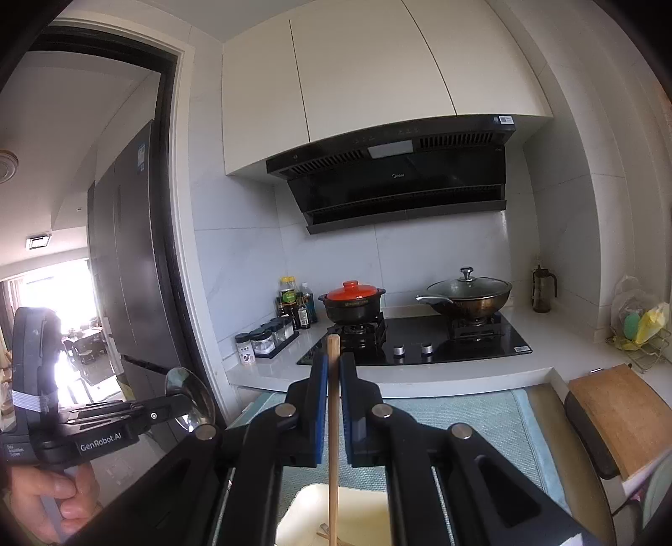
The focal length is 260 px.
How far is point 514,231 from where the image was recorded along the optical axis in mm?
922

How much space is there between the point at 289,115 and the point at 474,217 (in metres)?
0.866

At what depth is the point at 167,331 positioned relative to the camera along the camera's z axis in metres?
0.844

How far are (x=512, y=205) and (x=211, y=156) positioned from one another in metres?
1.281

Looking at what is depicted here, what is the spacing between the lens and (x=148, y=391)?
107.5 cm

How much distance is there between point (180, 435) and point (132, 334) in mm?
585

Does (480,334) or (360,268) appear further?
(360,268)

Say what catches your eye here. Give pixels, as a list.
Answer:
- wooden chopstick (333,420)

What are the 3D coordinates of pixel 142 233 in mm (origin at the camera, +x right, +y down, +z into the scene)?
(-750, -227, 799)

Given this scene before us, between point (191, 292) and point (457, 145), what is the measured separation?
104.1 cm

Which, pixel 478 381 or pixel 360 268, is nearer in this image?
pixel 478 381

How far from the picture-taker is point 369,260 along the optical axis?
1.181m

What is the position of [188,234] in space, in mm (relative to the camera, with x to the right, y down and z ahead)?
(-466, -182, 731)

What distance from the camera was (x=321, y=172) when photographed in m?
0.946

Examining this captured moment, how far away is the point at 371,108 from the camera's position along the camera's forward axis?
67.9cm

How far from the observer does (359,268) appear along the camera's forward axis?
47.48 inches

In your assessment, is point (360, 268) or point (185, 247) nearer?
point (185, 247)

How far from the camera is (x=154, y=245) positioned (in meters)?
0.769
